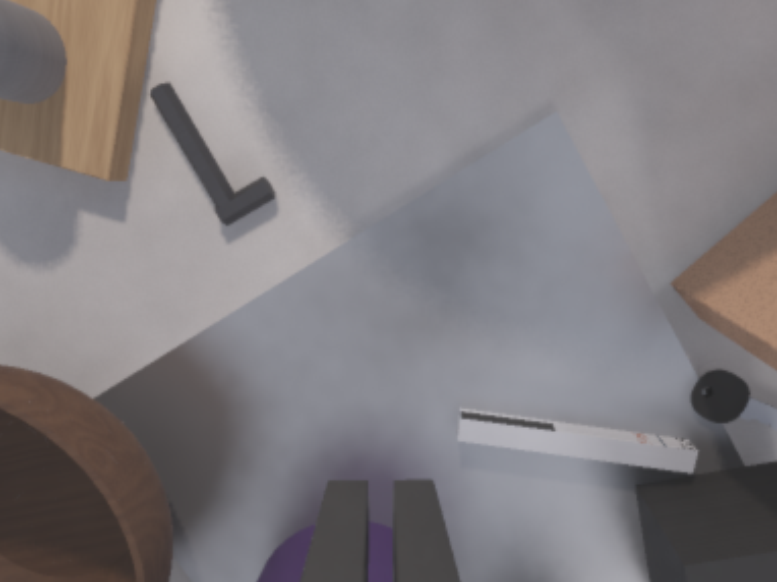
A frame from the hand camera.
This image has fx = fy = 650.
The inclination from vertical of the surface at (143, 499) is 5 deg.
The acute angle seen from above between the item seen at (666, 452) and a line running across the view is 7 deg.
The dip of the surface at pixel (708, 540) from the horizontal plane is 90 deg.
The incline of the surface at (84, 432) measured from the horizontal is 87 deg.
